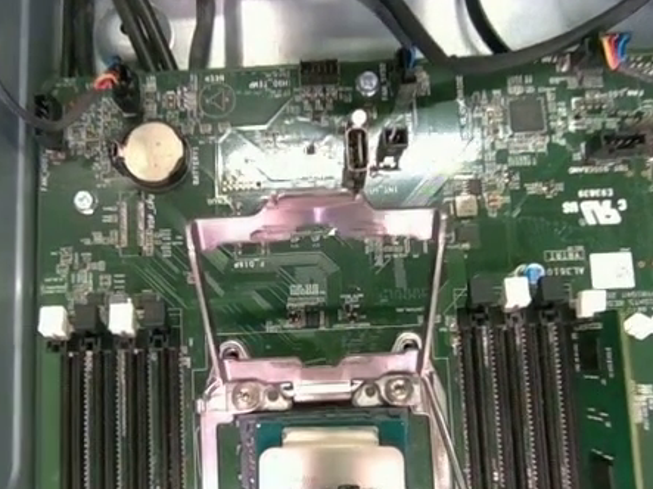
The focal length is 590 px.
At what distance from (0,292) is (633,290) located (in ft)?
0.64

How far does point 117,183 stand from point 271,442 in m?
0.10

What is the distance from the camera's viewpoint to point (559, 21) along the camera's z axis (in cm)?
22.0

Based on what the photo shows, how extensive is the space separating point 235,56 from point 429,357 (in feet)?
0.42

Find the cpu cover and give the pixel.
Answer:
(317,221)

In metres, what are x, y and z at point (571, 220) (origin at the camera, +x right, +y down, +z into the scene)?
(0.079, -0.008, 0.193)

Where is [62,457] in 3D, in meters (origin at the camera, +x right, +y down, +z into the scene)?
(-0.081, 0.065, 0.171)

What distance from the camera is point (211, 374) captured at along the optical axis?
0.18 metres

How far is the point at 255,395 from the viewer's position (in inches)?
6.85

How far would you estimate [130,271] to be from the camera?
0.609ft

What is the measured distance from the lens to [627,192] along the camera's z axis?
0.20 m

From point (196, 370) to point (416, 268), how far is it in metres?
0.08

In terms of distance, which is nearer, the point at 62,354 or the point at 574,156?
the point at 62,354

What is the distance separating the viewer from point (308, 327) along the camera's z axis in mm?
184

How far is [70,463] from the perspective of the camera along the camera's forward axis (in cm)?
17.2

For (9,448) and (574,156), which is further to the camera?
(574,156)

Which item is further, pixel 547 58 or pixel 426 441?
pixel 547 58

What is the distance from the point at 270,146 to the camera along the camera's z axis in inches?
7.66
